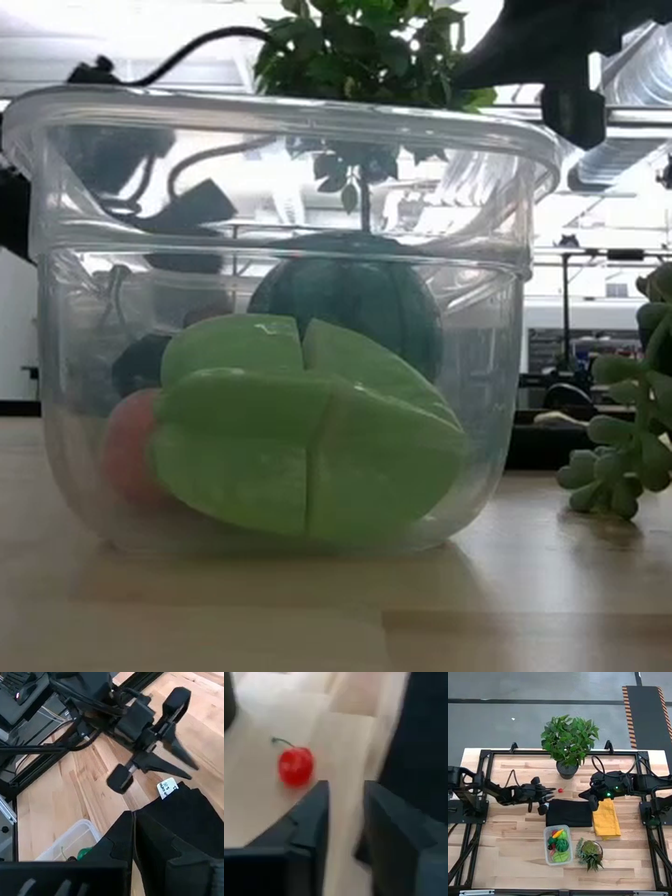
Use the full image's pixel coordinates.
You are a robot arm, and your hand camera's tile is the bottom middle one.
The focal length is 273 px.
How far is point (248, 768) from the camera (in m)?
0.19
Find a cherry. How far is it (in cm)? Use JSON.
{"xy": [296, 765], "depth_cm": 16.5}
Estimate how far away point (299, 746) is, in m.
0.20
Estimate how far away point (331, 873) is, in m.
0.14
